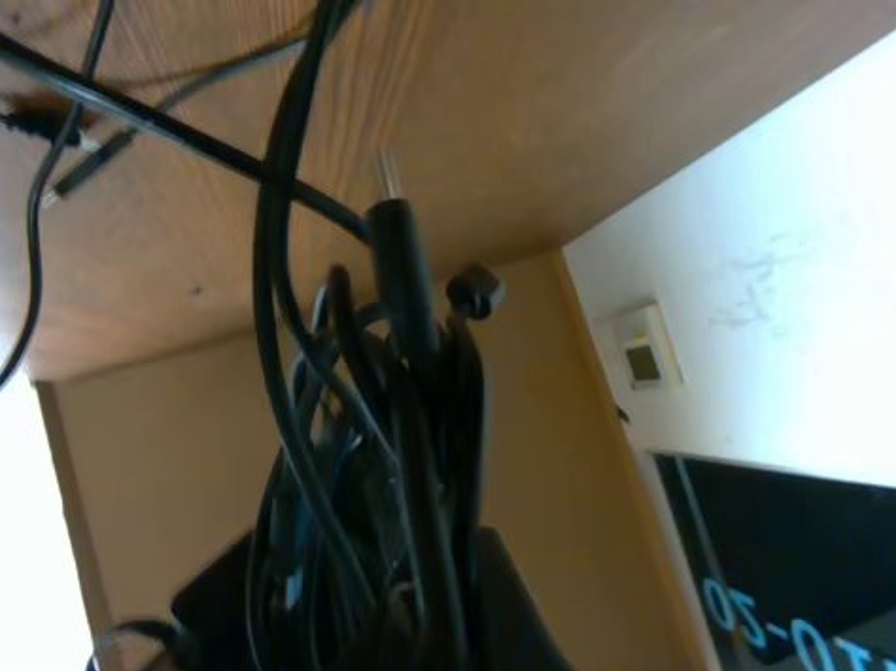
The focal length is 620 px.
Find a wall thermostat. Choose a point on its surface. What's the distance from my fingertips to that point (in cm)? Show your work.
Where the fingertips would meet: at (463, 558), depth ≈ 9.5 cm
Wall thermostat: at (643, 339), depth ≈ 91.1 cm
Ahead = object depth - fingertip depth = 91.1 - 9.5 = 81.6 cm
Right of the fingertips ≈ 25.8 cm
Down from the fingertips ≈ -3.7 cm
Distance = √(ahead² + right² + down²) = √(81.6² + 25.8² + (-3.7)²) = 85.7 cm
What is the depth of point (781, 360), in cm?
66.1
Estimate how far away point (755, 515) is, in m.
0.82
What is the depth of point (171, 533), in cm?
87.0
